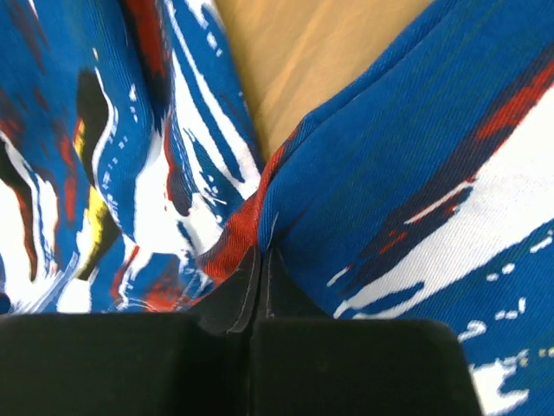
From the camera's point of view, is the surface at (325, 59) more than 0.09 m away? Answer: yes
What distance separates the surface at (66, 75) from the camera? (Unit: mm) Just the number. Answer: 145
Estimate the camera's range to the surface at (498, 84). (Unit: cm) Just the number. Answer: 10.6
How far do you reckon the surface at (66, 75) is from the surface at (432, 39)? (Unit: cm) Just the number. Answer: 14.6
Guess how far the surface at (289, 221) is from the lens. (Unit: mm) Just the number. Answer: 141
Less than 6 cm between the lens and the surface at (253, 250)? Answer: no
